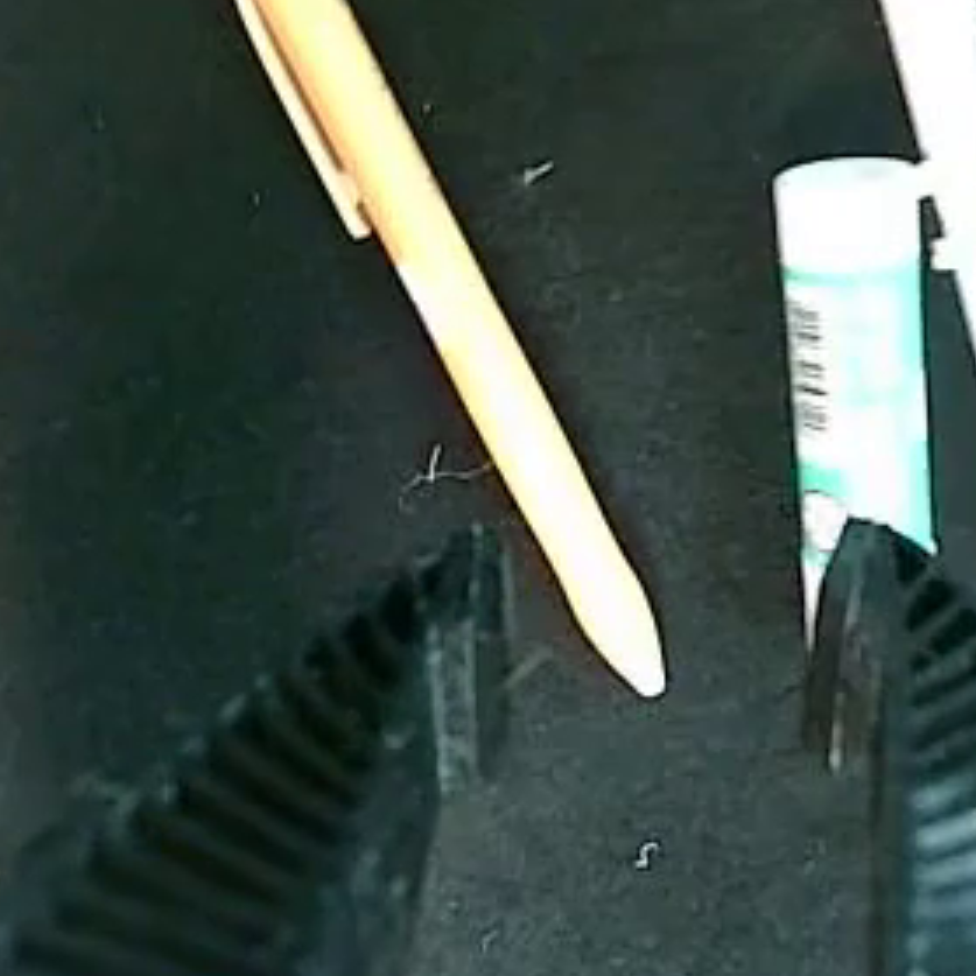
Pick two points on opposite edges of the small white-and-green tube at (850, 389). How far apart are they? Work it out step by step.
Physical span: about 2.1 cm
Edge pixels: (792, 394), (924, 384)
Apparent span = sqrt((924 - 792)^2 + (394 - 384)^2) = 132 px
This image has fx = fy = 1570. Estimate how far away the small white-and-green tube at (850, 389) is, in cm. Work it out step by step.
Distance = focal length * physical span / apparent span = 1570 * 2.1 / 132 = 25.0 cm
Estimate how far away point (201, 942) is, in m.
0.090
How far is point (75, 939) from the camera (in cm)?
8.9
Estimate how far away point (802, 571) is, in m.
0.263
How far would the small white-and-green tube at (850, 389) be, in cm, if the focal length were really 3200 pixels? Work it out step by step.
Distance = focal length * physical span / apparent span = 3200 * 2.1 / 132 = 50.9 cm
